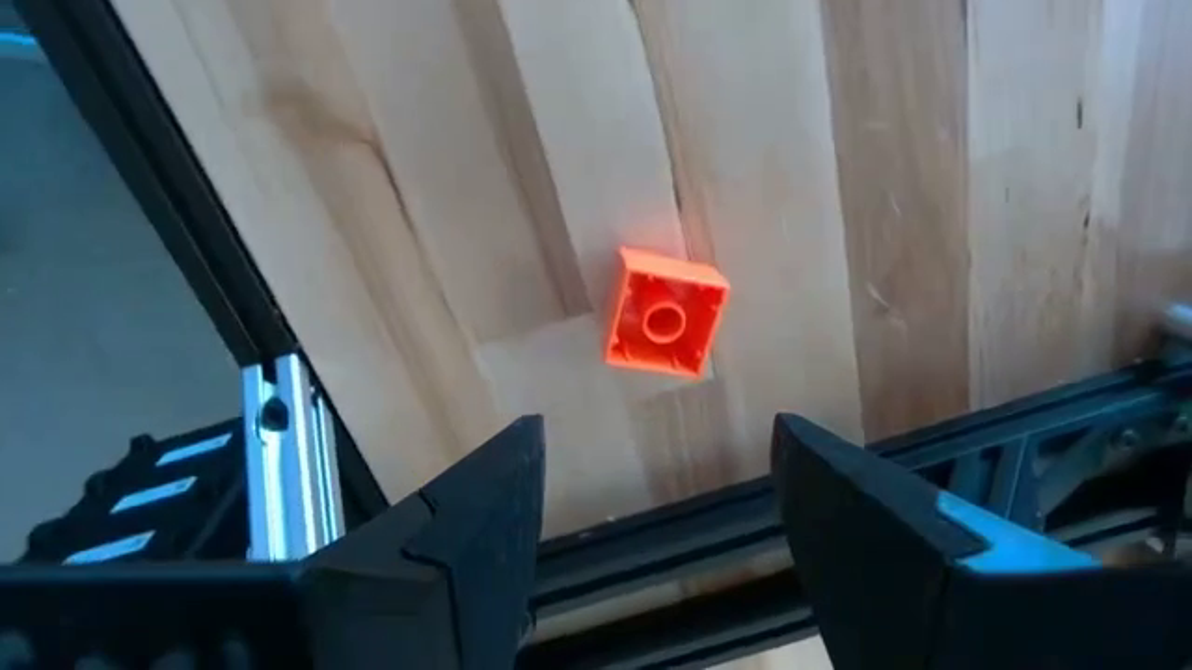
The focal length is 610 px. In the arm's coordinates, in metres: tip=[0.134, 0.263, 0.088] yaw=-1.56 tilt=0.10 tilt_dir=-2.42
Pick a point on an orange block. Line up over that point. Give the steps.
Orange block: at (673, 291)
Spot straight below the gripper: (624, 282)
Gap right in the image ≈ 0.015 m
Gap up in the image ≈ -0.004 m
Image right, in the arm's axes = (cos(yaw), sin(yaw)) = (cos(-1.56), sin(-1.56)) = (0.011, -1.000)
Image up, in the arm's axes = (-sin(yaw), cos(yaw)) = (1.000, 0.011)
Move = gap right * image right + gap up * image up = 0.015 * (0.011, -1.000) + (-0.004) * (1.000, 0.011) = (-0.004, -0.015) m
Target = tip + move = (0.134, 0.263) + (-0.004, -0.015) = (0.130, 0.248) m
Distance to move = sqrt((-0.004)^2 + (-0.015)^2) = 0.016 m
Lined up before the move (within 0.02 m)? 0.016 < 0.02, so yes
